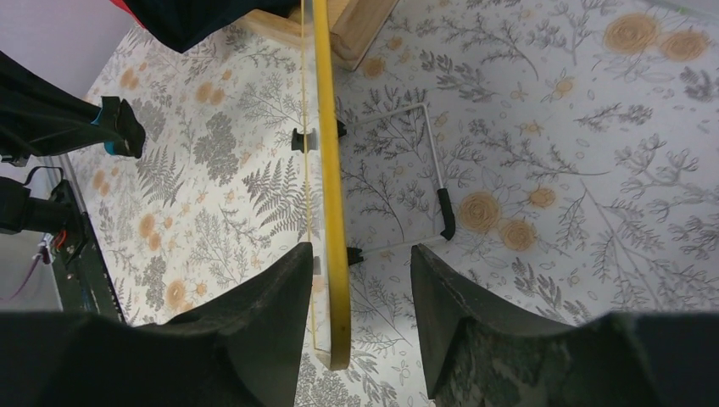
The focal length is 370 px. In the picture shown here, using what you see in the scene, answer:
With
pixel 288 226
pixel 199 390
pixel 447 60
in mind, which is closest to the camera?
pixel 199 390

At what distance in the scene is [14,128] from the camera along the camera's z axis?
333 mm

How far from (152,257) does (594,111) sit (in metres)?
0.602

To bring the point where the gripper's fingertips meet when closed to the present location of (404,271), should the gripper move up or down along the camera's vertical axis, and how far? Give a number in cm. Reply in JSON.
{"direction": "down", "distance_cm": 4.5}

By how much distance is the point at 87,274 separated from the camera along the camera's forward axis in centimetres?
63.6

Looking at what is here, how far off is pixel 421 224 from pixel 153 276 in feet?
1.402

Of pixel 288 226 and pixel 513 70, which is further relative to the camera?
pixel 288 226

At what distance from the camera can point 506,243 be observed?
32.2 cm

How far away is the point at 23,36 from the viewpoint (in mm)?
732

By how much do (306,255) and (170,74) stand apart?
26.76 inches

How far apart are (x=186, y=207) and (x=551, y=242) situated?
491 millimetres

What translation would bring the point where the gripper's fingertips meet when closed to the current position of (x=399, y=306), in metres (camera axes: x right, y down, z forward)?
(0.036, 0.078, 0.206)

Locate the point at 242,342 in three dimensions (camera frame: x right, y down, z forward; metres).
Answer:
(-0.021, 0.024, 0.064)

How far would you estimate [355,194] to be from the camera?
409 mm

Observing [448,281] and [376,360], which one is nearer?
[448,281]

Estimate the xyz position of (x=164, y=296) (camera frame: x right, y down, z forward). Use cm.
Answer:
(-28.6, 12.7, 52.7)

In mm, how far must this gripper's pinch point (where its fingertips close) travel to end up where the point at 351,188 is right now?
268

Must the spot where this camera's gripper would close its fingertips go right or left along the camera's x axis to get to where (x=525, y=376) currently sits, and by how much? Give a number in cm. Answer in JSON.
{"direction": "right", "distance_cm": 2.3}

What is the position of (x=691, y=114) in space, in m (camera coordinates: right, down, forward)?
(0.253, -0.072, 0.280)

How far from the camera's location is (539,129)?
0.331 m

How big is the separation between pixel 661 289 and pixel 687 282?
0.016 meters

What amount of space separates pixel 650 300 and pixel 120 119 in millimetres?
479

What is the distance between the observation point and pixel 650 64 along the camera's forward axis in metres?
0.301

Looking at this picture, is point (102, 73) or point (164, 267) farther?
point (102, 73)

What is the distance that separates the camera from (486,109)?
0.360 m

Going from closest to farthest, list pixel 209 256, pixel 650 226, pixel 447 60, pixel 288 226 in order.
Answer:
pixel 650 226
pixel 447 60
pixel 288 226
pixel 209 256

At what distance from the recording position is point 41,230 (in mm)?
675
